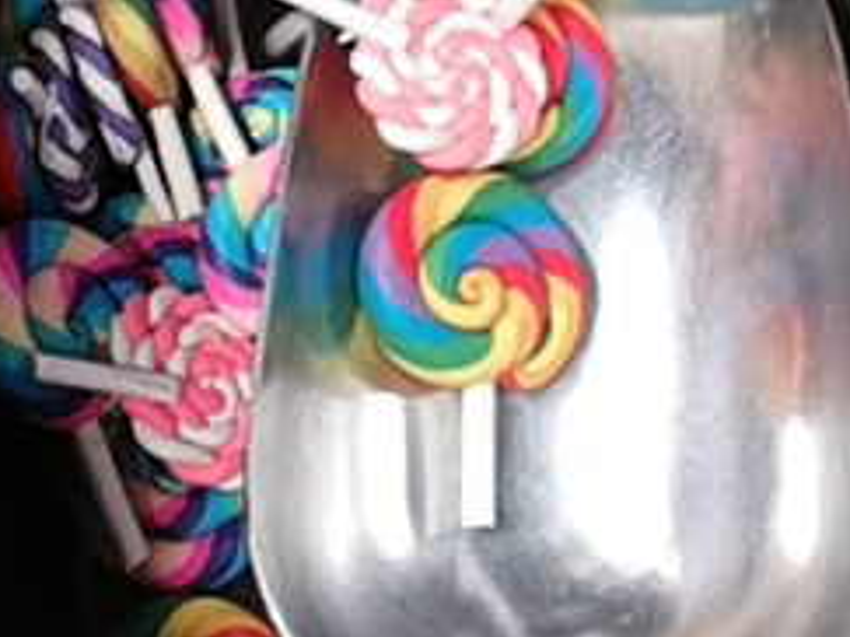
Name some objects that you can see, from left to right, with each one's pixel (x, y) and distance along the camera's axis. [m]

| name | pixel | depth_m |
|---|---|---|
| rainbow swirl lollipop | [197, 540] | 0.129 |
| pink swirl lollipop | [201, 439] | 0.129 |
| rainbow swirl lollipop | [239, 222] | 0.139 |
| rainbow swirl lollipop | [264, 99] | 0.147 |
| rainbow swirl lollipop | [470, 278] | 0.121 |

